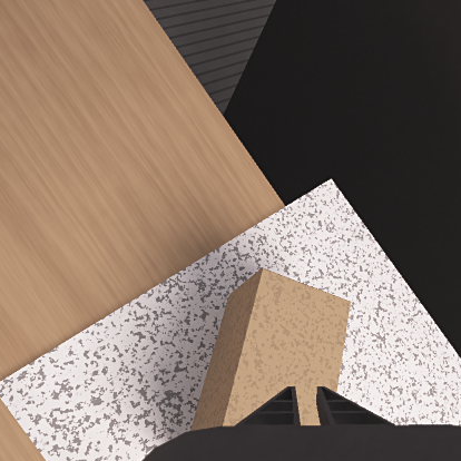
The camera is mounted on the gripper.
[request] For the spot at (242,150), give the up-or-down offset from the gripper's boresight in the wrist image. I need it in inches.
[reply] Up 7.0 inches
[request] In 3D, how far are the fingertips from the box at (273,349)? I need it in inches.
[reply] 6.8 inches
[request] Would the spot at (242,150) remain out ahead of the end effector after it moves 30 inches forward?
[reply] No
